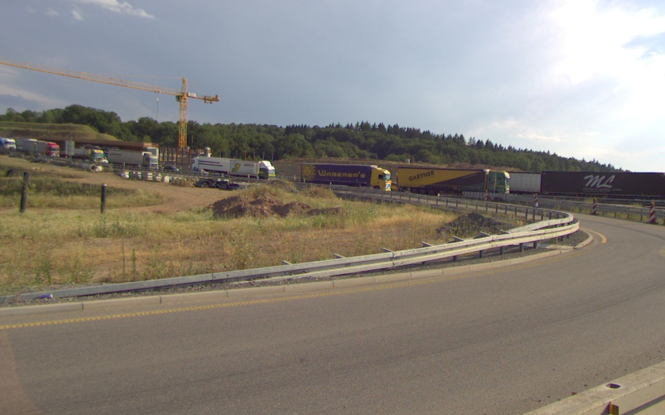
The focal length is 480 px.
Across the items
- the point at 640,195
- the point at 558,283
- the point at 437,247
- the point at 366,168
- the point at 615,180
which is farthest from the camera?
the point at 366,168

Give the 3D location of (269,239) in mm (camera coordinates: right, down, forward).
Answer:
(-2162, 1038, 16360)

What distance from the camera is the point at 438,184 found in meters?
70.9

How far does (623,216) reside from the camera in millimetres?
34579

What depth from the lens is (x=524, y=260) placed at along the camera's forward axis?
12.2 meters

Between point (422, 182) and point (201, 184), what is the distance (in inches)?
1318

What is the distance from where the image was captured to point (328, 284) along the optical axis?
8448mm

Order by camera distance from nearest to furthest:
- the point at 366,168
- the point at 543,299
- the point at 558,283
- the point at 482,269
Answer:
the point at 543,299 → the point at 558,283 → the point at 482,269 → the point at 366,168

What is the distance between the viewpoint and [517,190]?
2421 inches

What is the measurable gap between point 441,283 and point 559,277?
2830mm

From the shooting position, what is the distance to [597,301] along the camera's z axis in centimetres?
749

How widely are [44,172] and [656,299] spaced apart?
87556 millimetres

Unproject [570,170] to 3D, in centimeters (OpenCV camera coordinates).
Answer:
(3058, -465, 6103)

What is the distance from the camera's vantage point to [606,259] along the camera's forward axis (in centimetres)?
1275

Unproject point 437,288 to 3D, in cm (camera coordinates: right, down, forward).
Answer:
(182, 135, 823)

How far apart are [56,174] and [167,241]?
71793 mm

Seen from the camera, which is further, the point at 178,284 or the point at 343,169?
the point at 343,169

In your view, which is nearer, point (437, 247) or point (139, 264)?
point (139, 264)

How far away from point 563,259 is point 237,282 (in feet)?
29.7

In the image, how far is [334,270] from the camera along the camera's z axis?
30.7ft

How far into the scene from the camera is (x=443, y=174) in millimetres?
70073

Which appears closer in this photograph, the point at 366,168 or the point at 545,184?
the point at 545,184

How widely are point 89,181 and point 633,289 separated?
71.8 meters
